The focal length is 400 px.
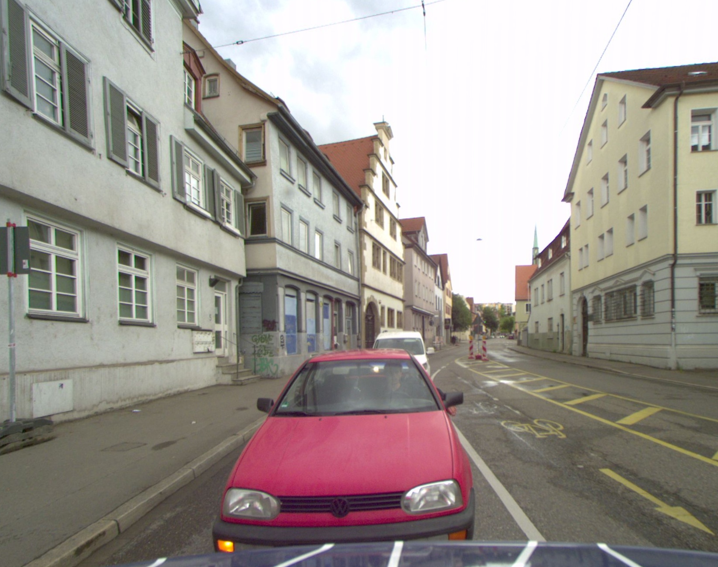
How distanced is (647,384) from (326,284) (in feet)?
44.8

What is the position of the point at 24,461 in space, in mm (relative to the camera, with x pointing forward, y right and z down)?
(5335, -4317, 2336)

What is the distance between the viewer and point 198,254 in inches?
451

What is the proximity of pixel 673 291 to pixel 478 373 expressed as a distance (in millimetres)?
8223

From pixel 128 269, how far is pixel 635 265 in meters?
19.4

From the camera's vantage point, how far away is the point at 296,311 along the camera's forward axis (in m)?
16.3

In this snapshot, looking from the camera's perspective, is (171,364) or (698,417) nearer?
(698,417)

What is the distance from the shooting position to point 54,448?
598cm

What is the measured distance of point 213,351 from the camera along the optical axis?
39.7 feet

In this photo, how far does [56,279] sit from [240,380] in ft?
19.9

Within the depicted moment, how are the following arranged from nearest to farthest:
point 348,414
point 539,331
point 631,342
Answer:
point 348,414, point 631,342, point 539,331

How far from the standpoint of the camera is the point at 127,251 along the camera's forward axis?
9192 mm

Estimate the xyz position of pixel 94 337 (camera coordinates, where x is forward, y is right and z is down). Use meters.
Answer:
(7.97, -4.94, 1.08)

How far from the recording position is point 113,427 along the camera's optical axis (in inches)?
287

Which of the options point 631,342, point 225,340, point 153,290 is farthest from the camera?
point 631,342

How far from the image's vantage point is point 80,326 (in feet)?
25.3

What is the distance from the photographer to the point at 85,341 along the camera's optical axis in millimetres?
7739

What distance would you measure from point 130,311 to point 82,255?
63.5 inches

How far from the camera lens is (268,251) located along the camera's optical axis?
48.7ft

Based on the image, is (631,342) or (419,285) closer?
(631,342)

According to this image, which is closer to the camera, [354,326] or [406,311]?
[354,326]

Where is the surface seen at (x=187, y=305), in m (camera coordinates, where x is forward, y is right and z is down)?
(11.36, -4.60, 0.67)

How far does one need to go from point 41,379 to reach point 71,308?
1.40 m
